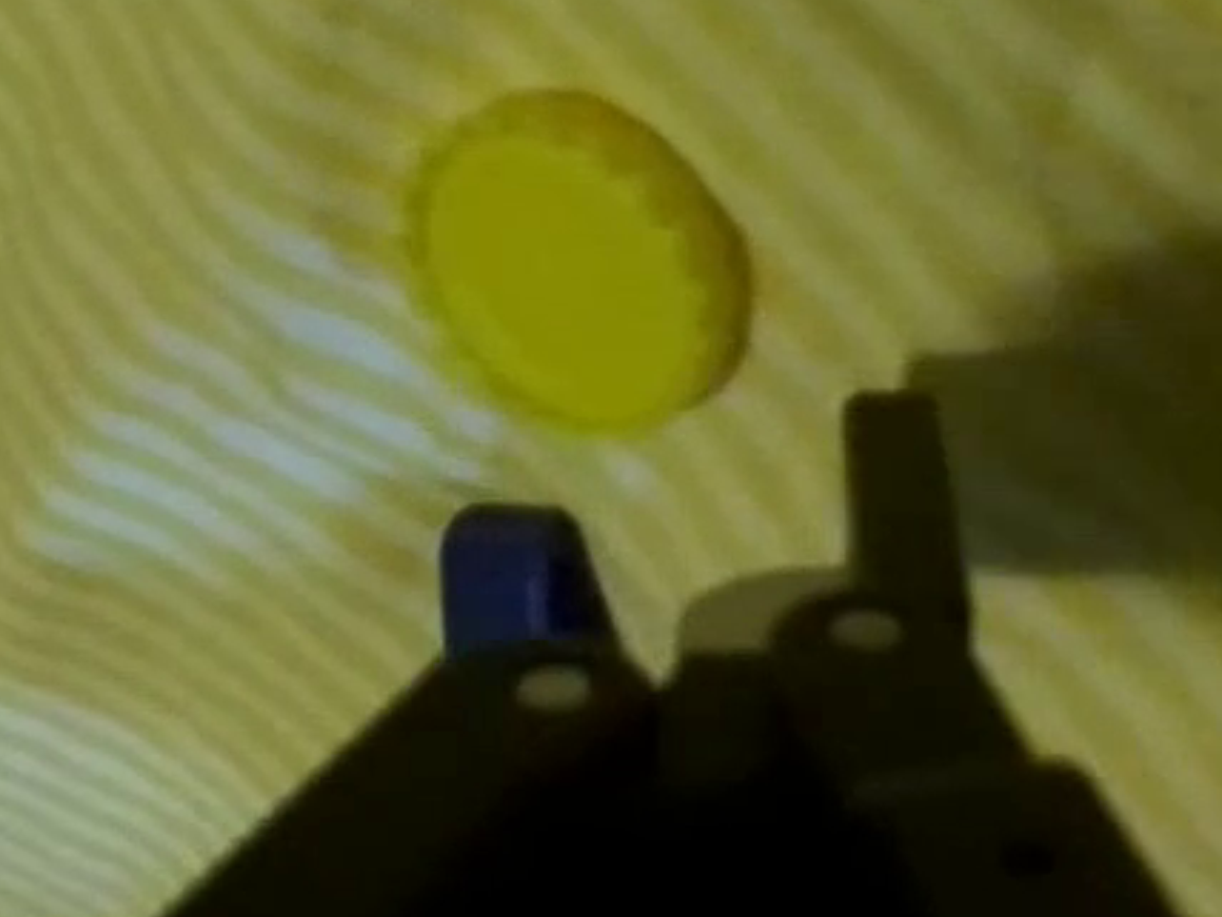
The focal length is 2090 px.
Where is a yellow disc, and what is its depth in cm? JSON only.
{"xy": [581, 255], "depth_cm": 18.6}
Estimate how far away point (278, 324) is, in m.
0.21
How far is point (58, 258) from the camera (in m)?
0.23
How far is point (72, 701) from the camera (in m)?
0.27
